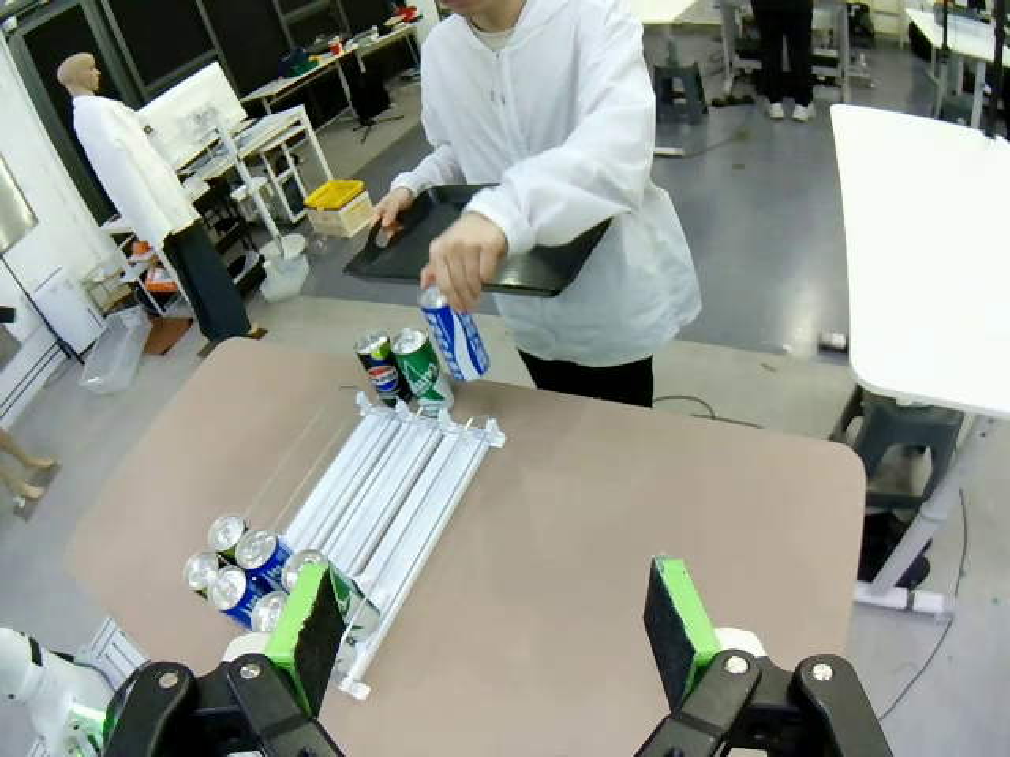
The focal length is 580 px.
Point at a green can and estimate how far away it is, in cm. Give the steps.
Location: (422, 371)
Edges: (402, 329), (441, 407)
Apparent span = sqrt((441 - 402)^2 + (407 - 329)^2) = 87 px
True span ≈ 12.3 cm
Distance = focal length * true span / apparent span = 580 * 12.3 / 87 = 82.0 cm
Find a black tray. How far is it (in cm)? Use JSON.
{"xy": [542, 272], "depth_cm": 67.0}
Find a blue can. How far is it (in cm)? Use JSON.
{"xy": [261, 552], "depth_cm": 54.2}
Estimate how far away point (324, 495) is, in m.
0.756
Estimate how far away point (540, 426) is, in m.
0.757
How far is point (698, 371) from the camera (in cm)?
190.7
